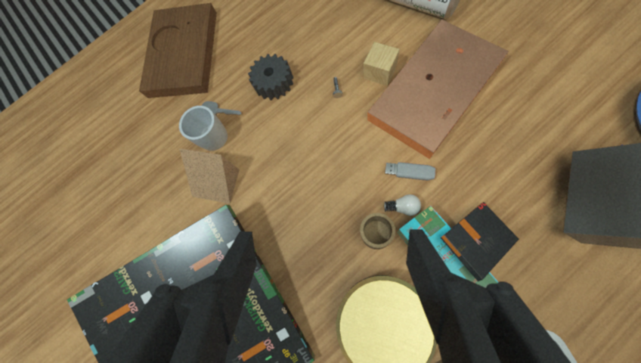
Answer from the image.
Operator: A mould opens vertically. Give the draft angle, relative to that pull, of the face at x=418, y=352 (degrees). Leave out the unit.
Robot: 90
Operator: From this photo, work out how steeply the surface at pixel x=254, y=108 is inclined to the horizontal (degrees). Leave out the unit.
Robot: 0
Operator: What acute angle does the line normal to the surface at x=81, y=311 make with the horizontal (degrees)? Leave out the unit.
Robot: 77
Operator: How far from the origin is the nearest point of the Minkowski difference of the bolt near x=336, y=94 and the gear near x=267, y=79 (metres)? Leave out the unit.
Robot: 0.05
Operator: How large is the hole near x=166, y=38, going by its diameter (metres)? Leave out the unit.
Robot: 0.04
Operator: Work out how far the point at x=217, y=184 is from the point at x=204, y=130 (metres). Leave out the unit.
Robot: 0.08
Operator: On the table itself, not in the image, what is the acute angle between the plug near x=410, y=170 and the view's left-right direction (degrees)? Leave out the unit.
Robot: 9
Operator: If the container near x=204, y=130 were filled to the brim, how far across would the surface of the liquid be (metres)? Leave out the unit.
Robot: 0.04
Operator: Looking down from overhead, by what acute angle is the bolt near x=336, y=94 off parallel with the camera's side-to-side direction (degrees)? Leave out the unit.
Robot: 83
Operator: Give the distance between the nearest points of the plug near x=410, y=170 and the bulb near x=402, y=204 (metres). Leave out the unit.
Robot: 0.02
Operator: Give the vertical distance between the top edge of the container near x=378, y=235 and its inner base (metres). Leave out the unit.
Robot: 0.03
